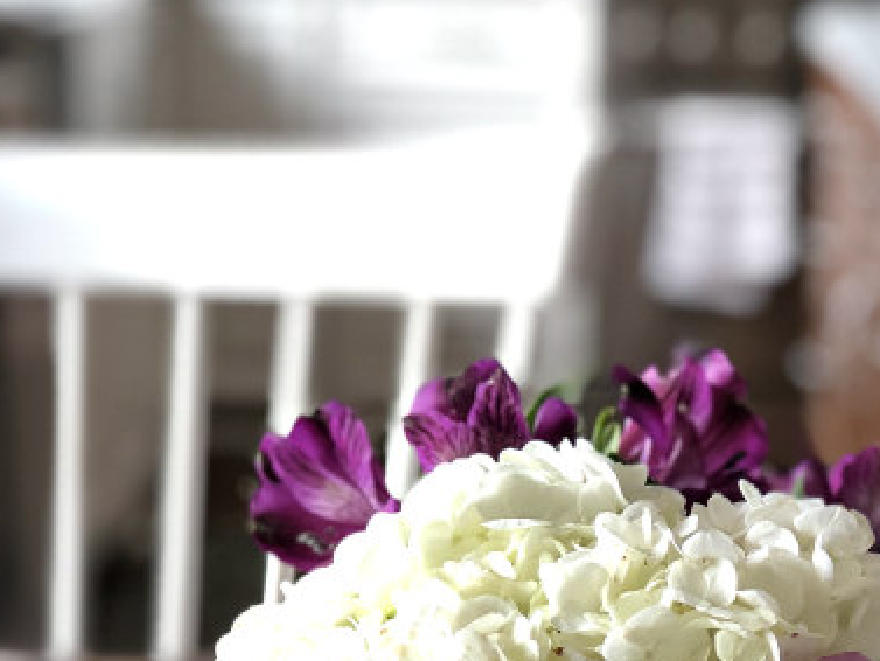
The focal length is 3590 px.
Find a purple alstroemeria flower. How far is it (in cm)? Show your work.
Pixel: (479, 416)
Endpoints: (402, 421), (575, 412)
Size in the image = √((575 − 402)² + (421 − 412)²) = 173 px
Physical size ≈ 4.6 cm
Depth = focal length × physical size ÷ size in the image = 3590 × 4.6 ÷ 173 = 95.5 cm
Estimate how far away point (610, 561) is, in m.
0.880
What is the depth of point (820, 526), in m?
0.899
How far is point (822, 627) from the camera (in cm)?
89.1
